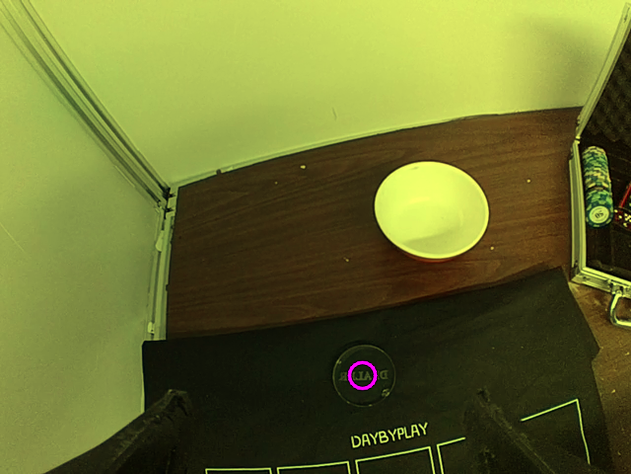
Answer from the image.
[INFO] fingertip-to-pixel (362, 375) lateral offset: 3.2 cm right
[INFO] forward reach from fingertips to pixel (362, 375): 15.8 cm
